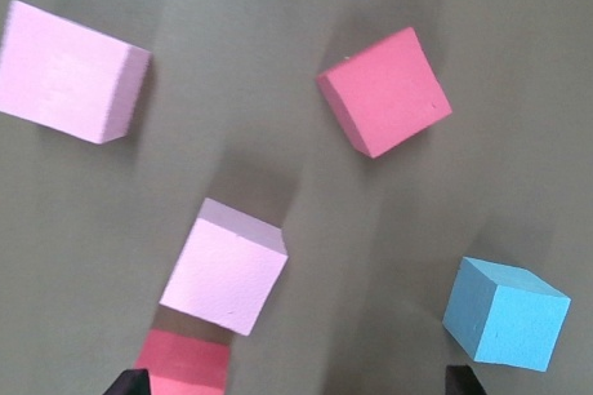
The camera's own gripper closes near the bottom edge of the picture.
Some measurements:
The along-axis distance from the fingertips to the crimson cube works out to 15 centimetres.
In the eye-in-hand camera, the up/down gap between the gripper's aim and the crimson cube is 11 centimetres up.
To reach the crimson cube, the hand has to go right.
